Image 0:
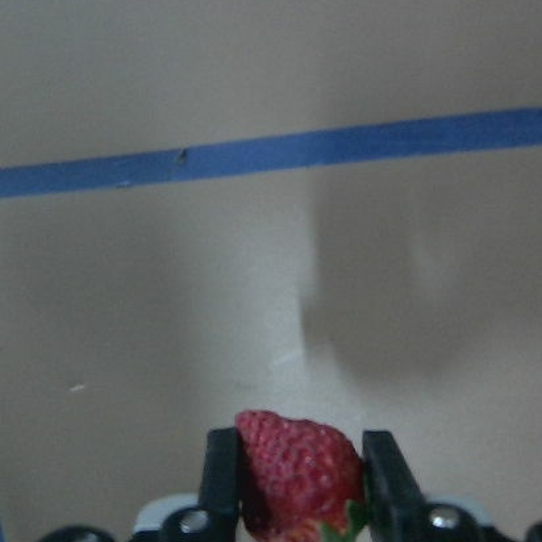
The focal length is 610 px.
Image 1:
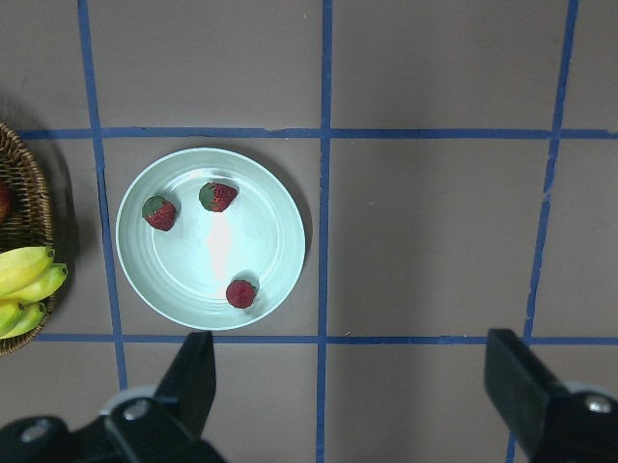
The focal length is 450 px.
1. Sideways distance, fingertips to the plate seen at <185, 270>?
left by 164mm
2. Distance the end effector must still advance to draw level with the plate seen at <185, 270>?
326mm
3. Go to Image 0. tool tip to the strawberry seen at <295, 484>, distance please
26mm
